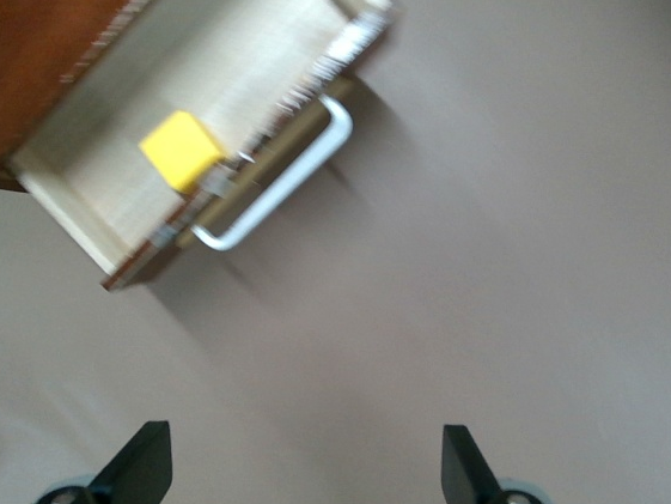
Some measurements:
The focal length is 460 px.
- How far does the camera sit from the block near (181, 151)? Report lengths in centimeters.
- 39.1 cm
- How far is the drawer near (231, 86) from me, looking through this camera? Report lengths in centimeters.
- 42.9 cm
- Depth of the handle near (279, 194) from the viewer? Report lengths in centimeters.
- 39.3 cm
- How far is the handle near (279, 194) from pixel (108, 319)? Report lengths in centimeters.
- 33.5 cm
